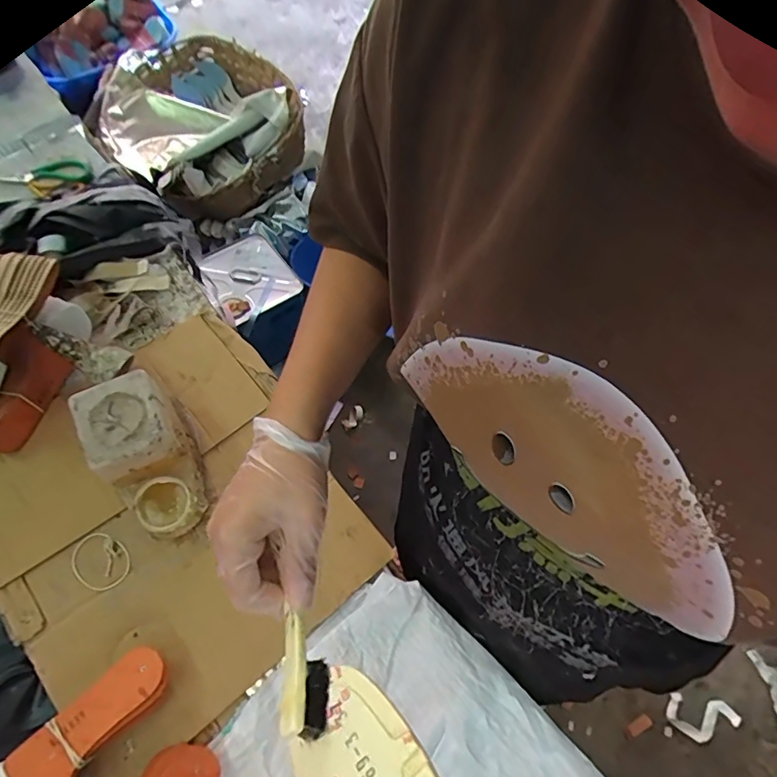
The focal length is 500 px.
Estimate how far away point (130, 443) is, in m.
0.62
